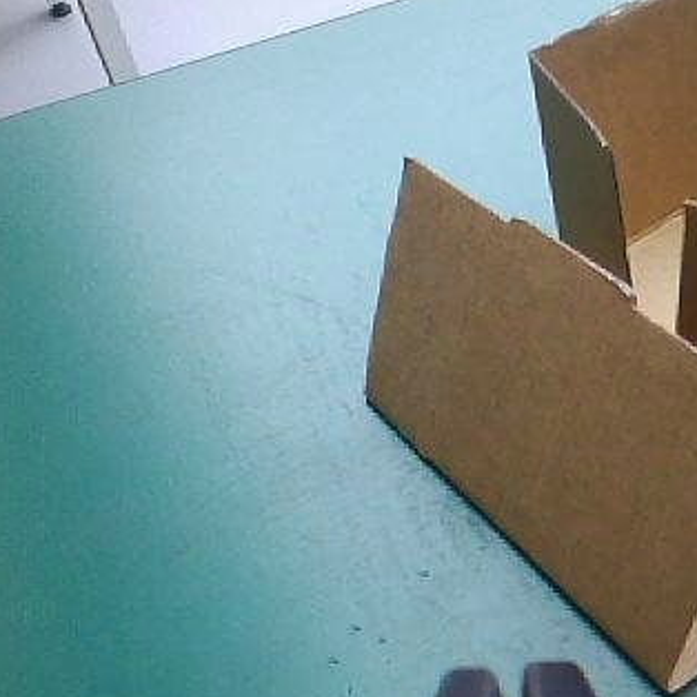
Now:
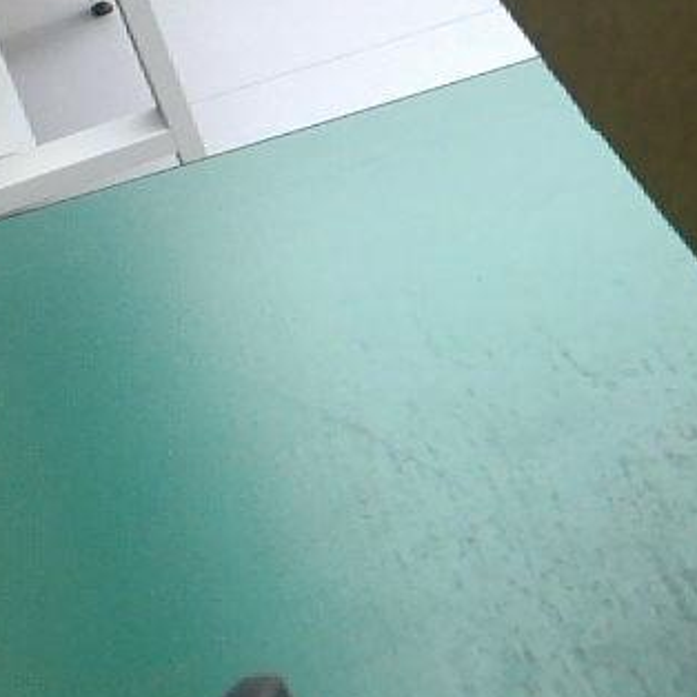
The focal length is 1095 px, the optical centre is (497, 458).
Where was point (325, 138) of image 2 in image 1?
[271, 52]
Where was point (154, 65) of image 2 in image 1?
[111, 53]
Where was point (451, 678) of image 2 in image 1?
[395, 502]
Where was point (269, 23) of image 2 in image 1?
[227, 19]
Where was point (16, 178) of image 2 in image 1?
out of view
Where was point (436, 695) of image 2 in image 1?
[380, 518]
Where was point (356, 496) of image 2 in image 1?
[303, 354]
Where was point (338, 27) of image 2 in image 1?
[296, 22]
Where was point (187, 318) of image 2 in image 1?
[137, 211]
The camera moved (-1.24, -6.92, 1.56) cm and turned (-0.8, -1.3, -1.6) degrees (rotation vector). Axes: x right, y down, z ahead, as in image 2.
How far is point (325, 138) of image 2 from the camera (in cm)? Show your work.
In image 1: (271, 52)
Lens distortion: small
Without the rotation = (271, 52) rotated by (0.8, 1.3, 1.6) degrees = (307, 30)
Shift in y = 30 - 138 = -108 px
Pixels from centre = 30 - 458 = -428 px
Depth = (focal length · move down - pixels from centre · move ahead) / shift = (1095 · (-6.92) - (-428) · 1.56) / (-108) = (-7577.4 - (-667.68)) / (-108) = -6909.72 / (-108) = 64.0 cm
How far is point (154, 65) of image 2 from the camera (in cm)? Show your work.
In image 1: (111, 53)
Lens distortion: small
Without the rotation = (111, 53) rotated by (0.8, 1.3, 1.6) degrees = (148, 28)
Shift in y = 28 - 65 = -37 px
Pixels from centre = 28 - 458 = -430 px
Depth = (focal length · move down - pixels from centre · move ahead) / shift = (1095 · (-6.92) - (-430) · 1.56) / (-37) = (-7577.4 - (-670.8)) / (-37) = -6906.6 / (-37) = 186.7 cm
